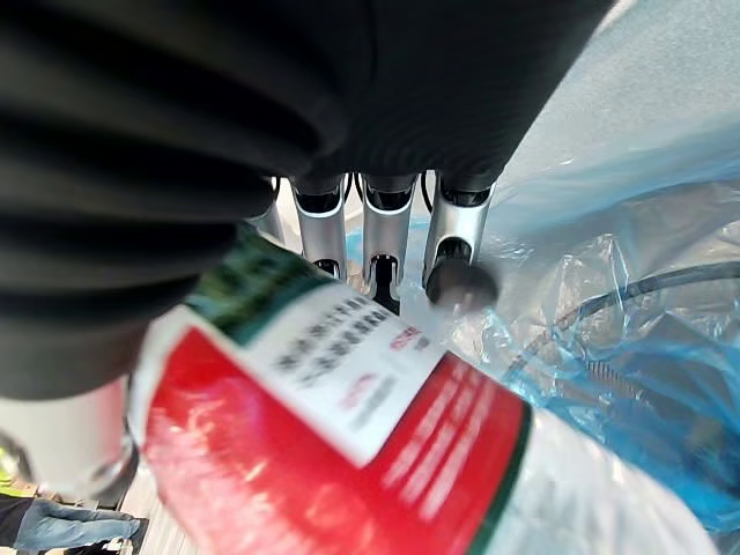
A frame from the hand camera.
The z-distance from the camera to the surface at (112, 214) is 5.2 cm.
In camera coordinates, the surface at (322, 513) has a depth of 6.5 cm.
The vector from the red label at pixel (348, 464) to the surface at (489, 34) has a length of 7.2 cm.
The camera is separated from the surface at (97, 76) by 3.9 cm.
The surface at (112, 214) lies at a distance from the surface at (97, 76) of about 1.9 cm.
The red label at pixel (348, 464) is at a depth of 6.6 cm.
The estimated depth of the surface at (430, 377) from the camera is 7.9 cm.
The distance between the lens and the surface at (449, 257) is 12.9 cm.
